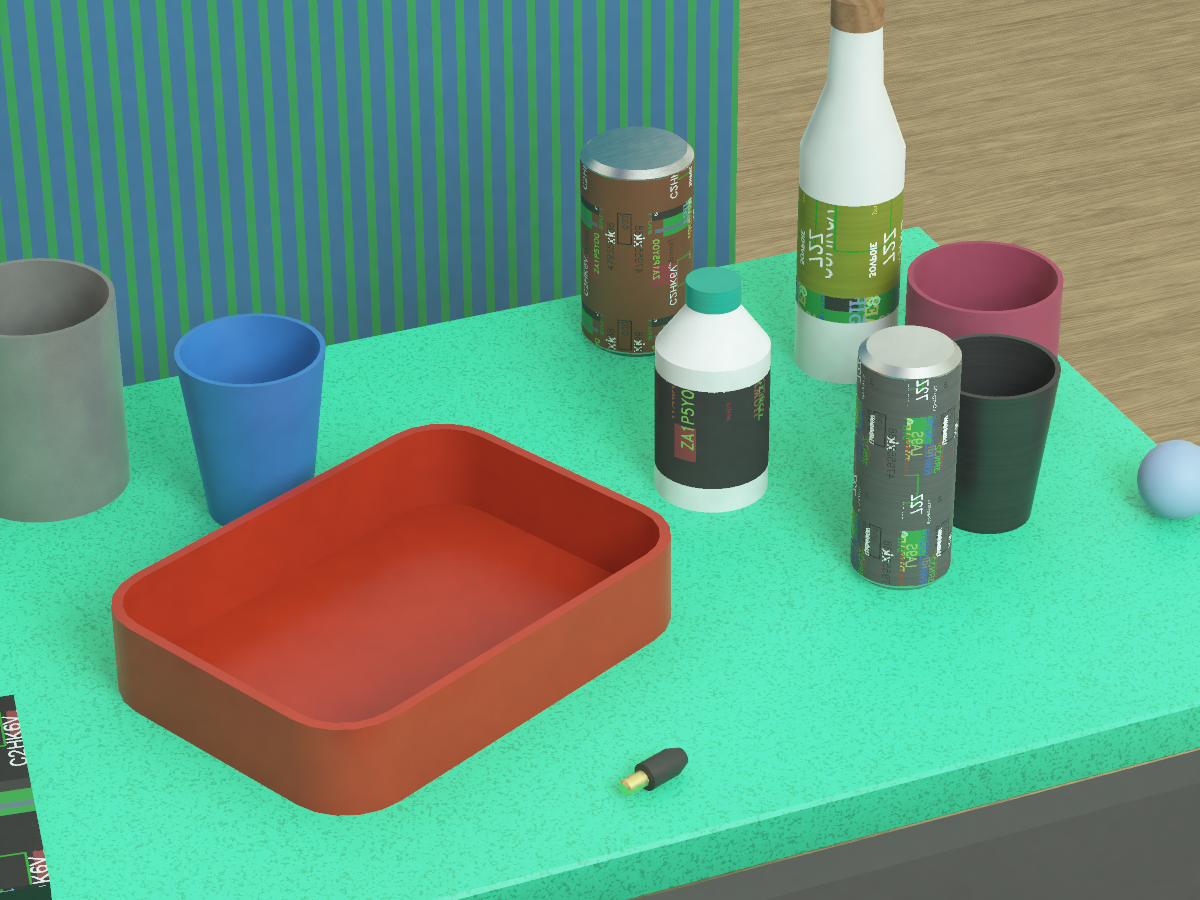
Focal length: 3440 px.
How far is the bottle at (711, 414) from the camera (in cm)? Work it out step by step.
True span: about 13.5 cm
Opposite edges: (710, 512), (714, 267)
Span in pixels = sqrt((714 - 710)^2 + (512 - 267)^2) = 245 px
Distance from the camera = focal length * true span / span in pixels = 3440 * 13.5 / 245 = 189.6 cm
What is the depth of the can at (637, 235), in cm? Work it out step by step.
True span: about 13.4 cm
Opposite edges: (637, 126), (637, 356)
Span in pixels = 356 - 126 = 230 px
Distance from the camera = focal length * true span / span in pixels = 3440 * 13.4 / 230 = 200.4 cm
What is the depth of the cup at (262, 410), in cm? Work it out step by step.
True span: about 10.2 cm
Opposite edges: (241, 314), (281, 493)
Span in pixels = sqrt((281 - 241)^2 + (493 - 314)^2) = 183 px
Distance from the camera = focal length * true span / span in pixels = 3440 * 10.2 / 183 = 191.7 cm
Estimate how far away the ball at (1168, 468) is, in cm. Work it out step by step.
True span: about 4.1 cm
Opposite edges: (1168, 441), (1168, 517)
Span in pixels = 517 - 441 = 76 px
Distance from the camera = focal length * true span / span in pixels = 3440 * 4.1 / 76 = 185.6 cm
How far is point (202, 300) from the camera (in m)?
2.334
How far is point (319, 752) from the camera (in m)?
1.622
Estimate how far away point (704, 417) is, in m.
1.842
